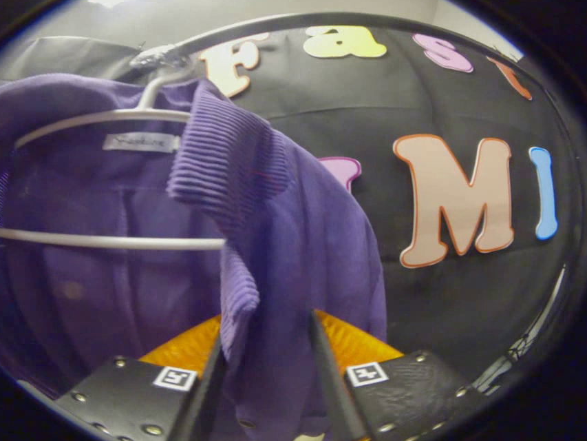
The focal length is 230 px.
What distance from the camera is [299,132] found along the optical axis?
469 millimetres

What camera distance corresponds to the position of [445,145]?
1.185ft

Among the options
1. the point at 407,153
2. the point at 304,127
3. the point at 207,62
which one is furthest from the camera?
the point at 207,62

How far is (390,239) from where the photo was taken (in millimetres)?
421

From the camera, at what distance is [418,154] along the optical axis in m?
0.380

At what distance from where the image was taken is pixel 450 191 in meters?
0.376

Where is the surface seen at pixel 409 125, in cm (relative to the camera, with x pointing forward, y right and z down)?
(39.7, 26.2, -23.4)

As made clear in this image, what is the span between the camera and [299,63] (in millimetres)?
471

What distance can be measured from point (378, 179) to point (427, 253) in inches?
8.09

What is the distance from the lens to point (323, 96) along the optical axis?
1.478 feet

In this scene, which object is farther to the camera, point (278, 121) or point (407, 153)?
point (278, 121)

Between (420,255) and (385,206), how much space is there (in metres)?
0.143

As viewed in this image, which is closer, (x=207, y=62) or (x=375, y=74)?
(x=375, y=74)

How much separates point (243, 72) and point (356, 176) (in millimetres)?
496

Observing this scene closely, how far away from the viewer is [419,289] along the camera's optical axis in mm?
401

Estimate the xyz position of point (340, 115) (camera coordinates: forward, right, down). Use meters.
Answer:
(0.439, 0.114, -0.268)

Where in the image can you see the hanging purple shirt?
(115, 258)

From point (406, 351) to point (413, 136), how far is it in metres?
0.550
